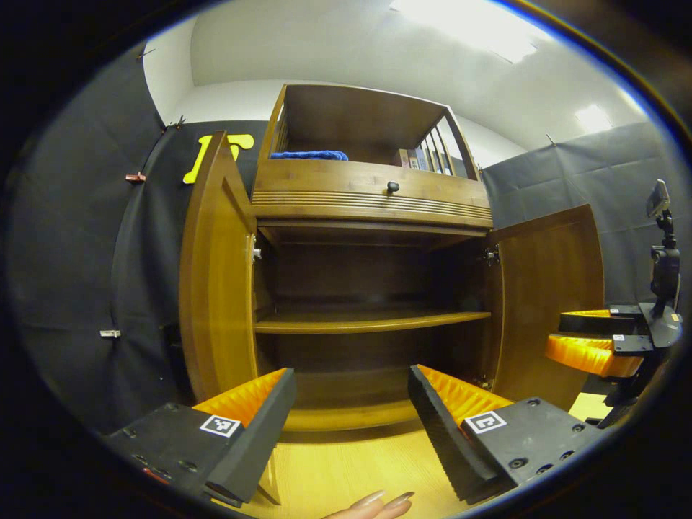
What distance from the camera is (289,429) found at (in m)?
0.382

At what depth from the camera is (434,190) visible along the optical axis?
480mm

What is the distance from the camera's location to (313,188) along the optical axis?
0.436 metres

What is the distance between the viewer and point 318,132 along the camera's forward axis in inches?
32.18

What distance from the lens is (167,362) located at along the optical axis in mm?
621

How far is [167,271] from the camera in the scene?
69.3 cm

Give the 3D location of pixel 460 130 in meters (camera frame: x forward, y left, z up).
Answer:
(0.609, -0.398, 0.511)

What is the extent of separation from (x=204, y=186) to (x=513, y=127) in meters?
3.258

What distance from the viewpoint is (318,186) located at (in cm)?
43.9

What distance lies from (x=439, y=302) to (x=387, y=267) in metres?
0.225

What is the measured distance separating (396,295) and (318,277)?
0.893 ft

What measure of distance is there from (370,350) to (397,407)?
0.881ft

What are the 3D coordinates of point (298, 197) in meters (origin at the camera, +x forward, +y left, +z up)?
(0.426, 0.093, 0.136)

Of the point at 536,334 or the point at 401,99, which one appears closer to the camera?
the point at 536,334

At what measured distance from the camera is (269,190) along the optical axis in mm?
421

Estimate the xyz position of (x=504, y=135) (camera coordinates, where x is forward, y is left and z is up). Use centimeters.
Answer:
(200.8, -200.9, 179.7)

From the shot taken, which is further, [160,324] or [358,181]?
[160,324]

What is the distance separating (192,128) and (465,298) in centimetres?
149.2

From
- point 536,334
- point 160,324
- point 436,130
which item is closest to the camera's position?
point 536,334

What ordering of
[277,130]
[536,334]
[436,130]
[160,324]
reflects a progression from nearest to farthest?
1. [536,334]
2. [277,130]
3. [160,324]
4. [436,130]

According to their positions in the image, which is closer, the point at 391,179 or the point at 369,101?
the point at 391,179

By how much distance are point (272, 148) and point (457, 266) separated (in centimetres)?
65.1

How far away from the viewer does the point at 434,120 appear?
28.02 inches
